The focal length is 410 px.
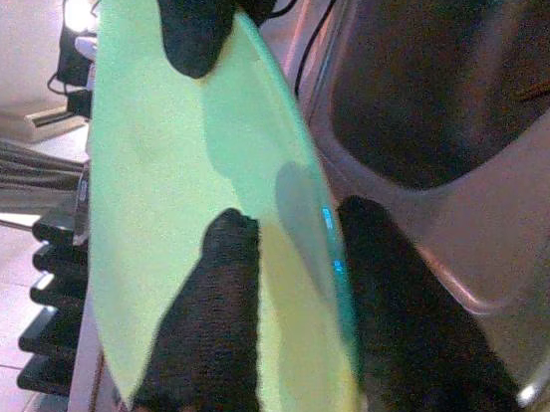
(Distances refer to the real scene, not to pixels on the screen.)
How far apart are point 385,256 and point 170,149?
116 millimetres

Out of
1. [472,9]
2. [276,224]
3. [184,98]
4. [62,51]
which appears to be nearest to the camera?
[276,224]

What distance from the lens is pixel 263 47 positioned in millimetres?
99

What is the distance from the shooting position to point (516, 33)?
40.2 centimetres

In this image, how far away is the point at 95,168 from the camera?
0.230 meters

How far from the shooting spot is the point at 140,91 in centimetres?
18.0

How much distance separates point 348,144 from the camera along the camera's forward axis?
0.350m

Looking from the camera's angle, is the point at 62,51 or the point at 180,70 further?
the point at 62,51

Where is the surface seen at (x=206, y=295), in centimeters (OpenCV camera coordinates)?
(-1.2, 1.5, 6.9)

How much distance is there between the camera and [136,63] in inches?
7.03

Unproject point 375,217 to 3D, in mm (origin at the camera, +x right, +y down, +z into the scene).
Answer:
(20, 3, 83)

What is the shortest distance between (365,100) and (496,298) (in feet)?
1.041

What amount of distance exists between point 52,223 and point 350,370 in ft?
2.206

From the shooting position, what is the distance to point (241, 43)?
0.106m

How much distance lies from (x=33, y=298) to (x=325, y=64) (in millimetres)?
622

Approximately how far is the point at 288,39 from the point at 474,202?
1.333 ft

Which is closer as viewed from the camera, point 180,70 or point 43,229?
point 180,70

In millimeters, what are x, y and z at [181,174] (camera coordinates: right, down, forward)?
(-38, -12, 162)

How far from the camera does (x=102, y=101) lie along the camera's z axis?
0.209 m

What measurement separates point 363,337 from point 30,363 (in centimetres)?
86.0

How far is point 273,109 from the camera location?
95 millimetres

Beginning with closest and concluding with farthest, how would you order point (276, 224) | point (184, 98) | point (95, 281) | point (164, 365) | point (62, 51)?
point (164, 365) < point (276, 224) < point (184, 98) < point (95, 281) < point (62, 51)

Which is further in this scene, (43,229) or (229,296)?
(43,229)
